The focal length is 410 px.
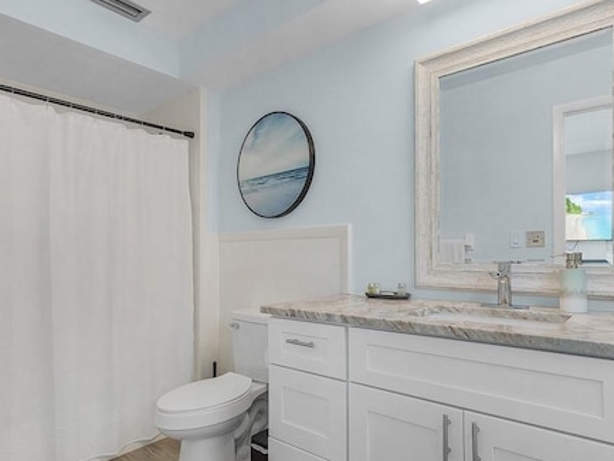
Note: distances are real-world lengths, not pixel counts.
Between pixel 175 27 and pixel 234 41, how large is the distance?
474 millimetres

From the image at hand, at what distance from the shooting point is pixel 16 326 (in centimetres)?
193

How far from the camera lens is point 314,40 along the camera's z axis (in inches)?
84.4

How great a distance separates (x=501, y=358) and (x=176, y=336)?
2002mm

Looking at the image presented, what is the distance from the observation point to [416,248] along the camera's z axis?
5.84 feet

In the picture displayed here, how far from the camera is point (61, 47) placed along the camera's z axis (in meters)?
2.18

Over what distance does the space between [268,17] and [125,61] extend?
863 millimetres

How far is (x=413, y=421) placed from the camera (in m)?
1.20

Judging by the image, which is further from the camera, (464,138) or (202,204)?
(202,204)

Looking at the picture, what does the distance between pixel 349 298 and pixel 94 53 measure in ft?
6.05

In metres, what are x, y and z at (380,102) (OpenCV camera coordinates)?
(0.35, -0.59, 1.96)

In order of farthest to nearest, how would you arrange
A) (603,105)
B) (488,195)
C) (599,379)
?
(488,195) > (603,105) > (599,379)

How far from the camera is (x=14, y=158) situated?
1991 millimetres

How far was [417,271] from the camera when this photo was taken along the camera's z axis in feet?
5.81

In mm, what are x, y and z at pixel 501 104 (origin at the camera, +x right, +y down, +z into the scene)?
(767, -494, 1642)

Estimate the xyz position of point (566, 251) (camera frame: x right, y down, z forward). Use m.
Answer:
(0.92, 0.08, 1.45)

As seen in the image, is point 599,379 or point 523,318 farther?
point 523,318

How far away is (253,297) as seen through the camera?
2.51 meters

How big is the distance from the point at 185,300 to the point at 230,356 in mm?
464

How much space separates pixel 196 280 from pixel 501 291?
1.88 meters

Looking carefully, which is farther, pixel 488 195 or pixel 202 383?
pixel 202 383

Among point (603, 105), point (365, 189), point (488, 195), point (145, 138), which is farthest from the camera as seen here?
point (145, 138)

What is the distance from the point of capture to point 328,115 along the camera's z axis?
2170 mm
